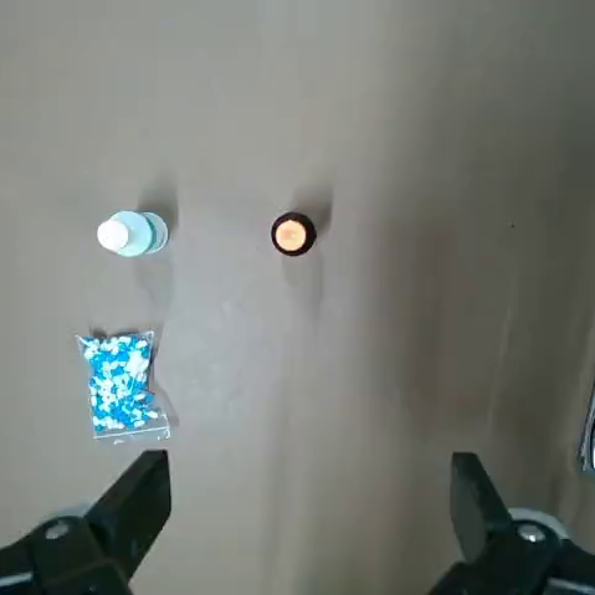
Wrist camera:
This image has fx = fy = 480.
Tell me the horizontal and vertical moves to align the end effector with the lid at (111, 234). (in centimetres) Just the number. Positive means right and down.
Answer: -21.2, -7.8
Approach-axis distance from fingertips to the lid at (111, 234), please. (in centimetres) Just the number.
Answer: 30.6
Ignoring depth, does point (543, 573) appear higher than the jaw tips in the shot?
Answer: no
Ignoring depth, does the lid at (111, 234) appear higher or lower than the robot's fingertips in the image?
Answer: higher
